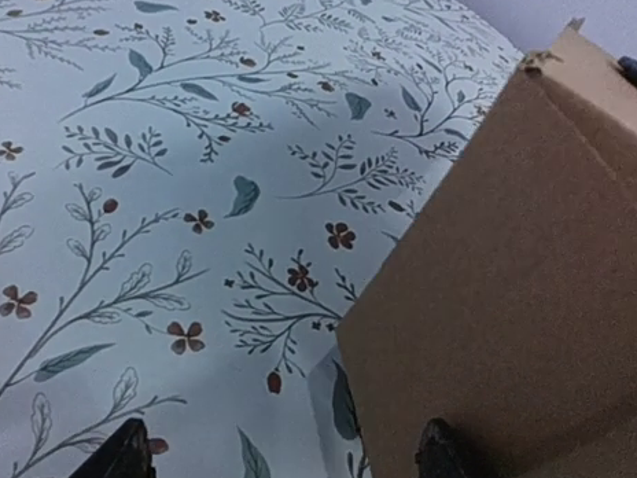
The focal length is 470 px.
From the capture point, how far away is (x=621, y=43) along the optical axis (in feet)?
1.80

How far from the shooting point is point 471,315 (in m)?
0.10

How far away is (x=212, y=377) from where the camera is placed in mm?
158

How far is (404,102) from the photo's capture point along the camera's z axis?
0.34 metres

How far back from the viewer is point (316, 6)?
39.6cm

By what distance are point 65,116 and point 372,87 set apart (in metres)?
0.22

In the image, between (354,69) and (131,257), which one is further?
(354,69)

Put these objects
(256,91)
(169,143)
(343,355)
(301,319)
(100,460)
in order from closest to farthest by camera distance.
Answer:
(100,460), (343,355), (301,319), (169,143), (256,91)

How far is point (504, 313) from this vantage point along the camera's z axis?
0.310 feet

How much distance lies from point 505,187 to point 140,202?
0.490ft

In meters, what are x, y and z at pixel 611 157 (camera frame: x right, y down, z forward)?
(0.052, -0.013, 0.072)

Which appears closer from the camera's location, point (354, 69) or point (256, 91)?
point (256, 91)

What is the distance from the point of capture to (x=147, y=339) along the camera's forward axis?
15.5 centimetres

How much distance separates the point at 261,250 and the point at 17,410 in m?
0.12

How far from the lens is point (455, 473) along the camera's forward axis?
7.7cm

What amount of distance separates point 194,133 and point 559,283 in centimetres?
19.2

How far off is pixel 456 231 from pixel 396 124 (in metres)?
0.22

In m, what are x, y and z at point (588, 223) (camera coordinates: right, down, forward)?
(0.049, -0.002, 0.075)

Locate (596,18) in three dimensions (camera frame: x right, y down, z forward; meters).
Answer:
(0.423, -0.317, 0.563)

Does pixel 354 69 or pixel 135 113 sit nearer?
pixel 135 113

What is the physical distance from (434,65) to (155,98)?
0.29m

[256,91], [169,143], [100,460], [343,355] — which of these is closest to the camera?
[100,460]

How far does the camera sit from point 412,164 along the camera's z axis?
0.29m
